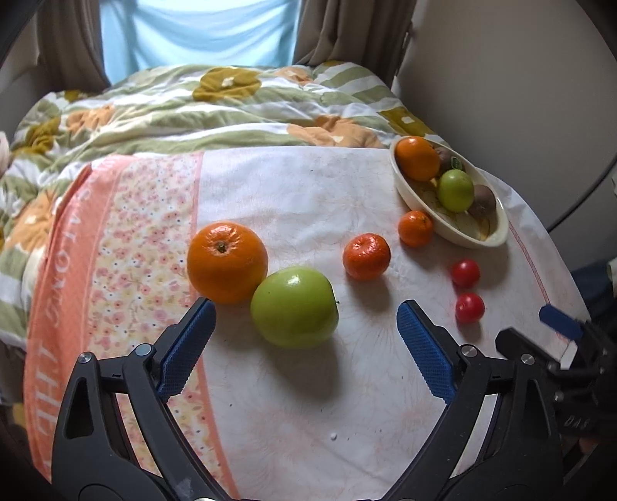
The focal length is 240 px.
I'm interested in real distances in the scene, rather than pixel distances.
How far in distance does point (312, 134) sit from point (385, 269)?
55.6cm

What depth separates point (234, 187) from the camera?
232 millimetres

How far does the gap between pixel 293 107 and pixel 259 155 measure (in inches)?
19.93

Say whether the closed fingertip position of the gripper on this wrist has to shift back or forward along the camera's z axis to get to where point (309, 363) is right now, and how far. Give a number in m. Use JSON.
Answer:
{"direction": "forward", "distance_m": 0.019}

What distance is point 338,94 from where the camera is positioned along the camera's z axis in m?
0.735

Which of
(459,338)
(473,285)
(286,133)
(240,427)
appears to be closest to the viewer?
(240,427)

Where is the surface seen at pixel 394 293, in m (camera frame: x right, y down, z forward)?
(0.075, 0.051, 0.192)

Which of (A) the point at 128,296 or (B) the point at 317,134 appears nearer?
(A) the point at 128,296

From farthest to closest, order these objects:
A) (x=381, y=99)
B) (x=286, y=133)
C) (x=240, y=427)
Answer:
(x=381, y=99) > (x=286, y=133) > (x=240, y=427)

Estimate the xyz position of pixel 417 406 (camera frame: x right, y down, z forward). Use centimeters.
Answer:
(8.6, 13.5, 13.5)

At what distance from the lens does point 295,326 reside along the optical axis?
12.7 centimetres

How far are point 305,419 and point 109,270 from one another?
0.200 metres

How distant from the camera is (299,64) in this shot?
3.310 feet

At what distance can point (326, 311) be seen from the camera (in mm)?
132

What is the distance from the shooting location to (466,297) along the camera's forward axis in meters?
0.179

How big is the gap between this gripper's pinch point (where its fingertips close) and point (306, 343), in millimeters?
30

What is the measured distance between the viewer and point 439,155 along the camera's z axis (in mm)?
281

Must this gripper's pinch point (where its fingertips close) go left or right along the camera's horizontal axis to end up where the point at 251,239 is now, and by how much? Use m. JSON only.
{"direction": "left", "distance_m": 0.037}

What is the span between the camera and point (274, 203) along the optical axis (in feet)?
0.750

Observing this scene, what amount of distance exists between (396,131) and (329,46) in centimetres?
60.9

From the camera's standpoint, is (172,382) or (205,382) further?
(205,382)

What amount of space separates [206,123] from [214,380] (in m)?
0.669

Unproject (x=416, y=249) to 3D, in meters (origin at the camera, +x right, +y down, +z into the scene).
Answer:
(0.111, 0.015, 0.225)

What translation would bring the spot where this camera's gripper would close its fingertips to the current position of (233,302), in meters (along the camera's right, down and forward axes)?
(-0.050, 0.011, 0.021)

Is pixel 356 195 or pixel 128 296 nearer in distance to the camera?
pixel 128 296

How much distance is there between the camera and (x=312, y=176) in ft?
0.854

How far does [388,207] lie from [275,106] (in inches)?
23.03
